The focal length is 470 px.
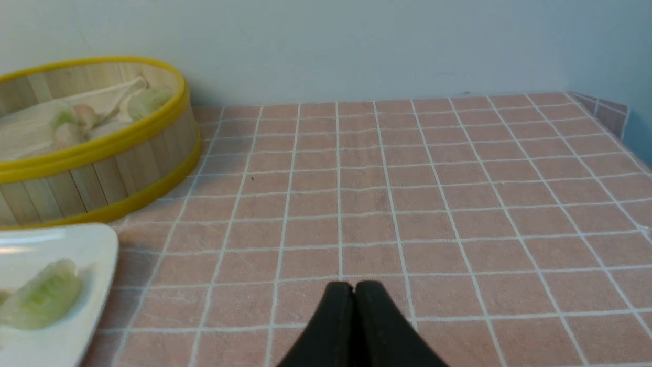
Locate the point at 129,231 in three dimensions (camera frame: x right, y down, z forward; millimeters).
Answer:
(-165, 40, 403)

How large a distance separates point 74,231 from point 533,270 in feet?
1.11

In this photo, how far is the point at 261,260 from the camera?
356 mm

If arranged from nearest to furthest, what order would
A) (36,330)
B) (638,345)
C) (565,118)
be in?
(638,345), (36,330), (565,118)

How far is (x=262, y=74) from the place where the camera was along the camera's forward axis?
0.58 meters

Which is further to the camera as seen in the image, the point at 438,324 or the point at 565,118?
the point at 565,118

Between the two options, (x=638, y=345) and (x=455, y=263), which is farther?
(x=455, y=263)

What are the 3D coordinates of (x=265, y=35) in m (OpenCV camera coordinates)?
(-0.070, -0.172, 0.558)

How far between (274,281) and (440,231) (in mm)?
132

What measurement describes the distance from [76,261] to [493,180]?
34.3 centimetres

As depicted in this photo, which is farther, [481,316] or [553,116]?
[553,116]

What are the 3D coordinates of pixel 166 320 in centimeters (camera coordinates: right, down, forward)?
(-10.4, 9.0, 31.4)

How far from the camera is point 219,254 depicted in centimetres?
36.7

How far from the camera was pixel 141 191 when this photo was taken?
1.398 ft

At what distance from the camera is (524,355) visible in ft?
0.88

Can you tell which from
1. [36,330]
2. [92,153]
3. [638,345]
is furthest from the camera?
[92,153]

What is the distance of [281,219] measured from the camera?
398mm

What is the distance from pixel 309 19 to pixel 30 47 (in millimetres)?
336

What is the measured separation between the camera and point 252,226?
0.39 m

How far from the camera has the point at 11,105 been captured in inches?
22.07

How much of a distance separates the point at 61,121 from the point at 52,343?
0.31m

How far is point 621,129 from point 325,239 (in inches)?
17.88

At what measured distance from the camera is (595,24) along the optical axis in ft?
1.76
